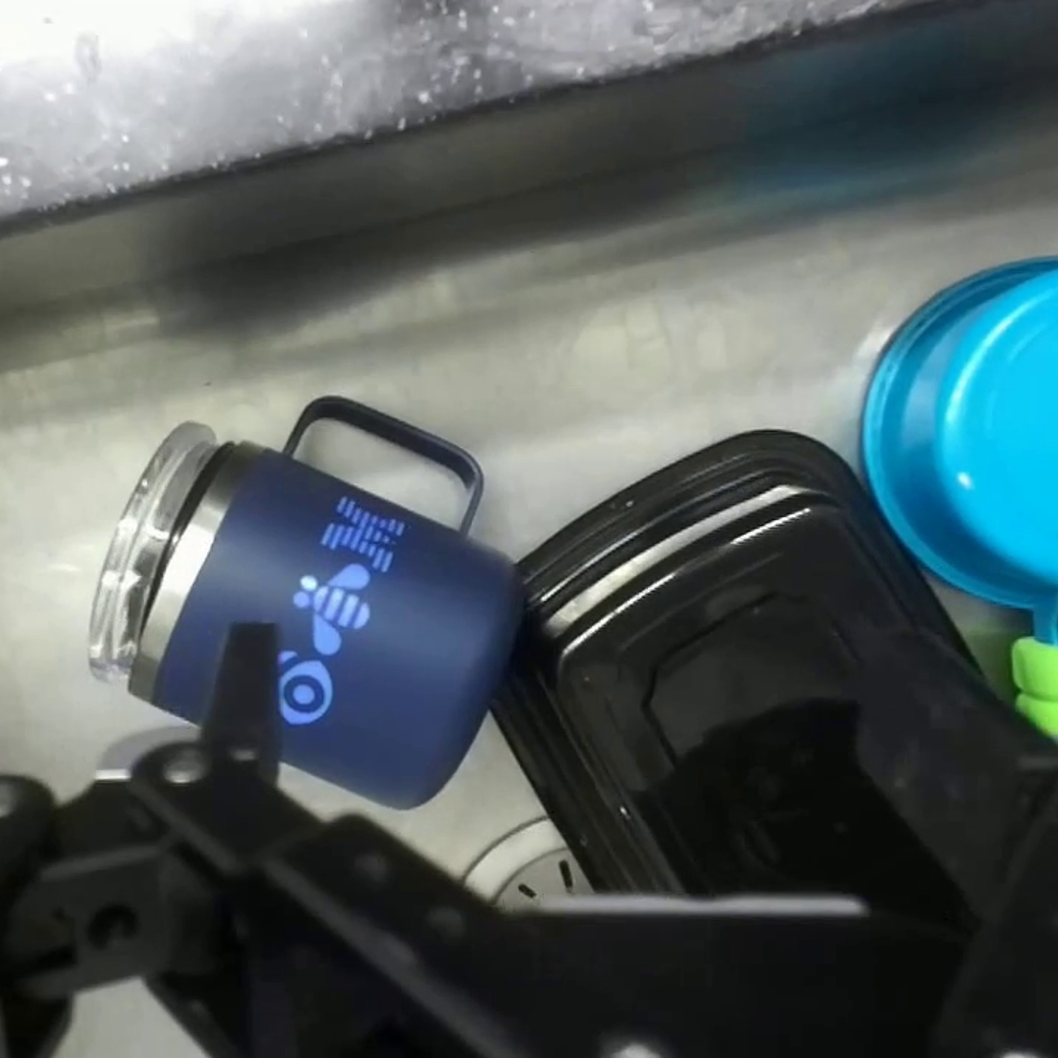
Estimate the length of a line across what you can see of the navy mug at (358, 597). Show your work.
Real size ≈ 12.2 cm
Edges: (130, 499), (508, 662)
Apparent size = √((508 − 130)² + (662 − 499)²) = 412 px
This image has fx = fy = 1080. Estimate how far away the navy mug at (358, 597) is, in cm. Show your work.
Distance from the camera = focal length × real size ÷ apparent size = 1080 × 12.2 ÷ 412 = 32.0 cm
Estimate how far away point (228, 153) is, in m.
0.233
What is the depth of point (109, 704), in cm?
39.3
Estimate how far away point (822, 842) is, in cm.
34.6
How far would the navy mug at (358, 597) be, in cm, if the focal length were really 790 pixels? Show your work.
Distance from the camera = focal length × real size ÷ apparent size = 790 × 12.2 ÷ 412 = 23.4 cm
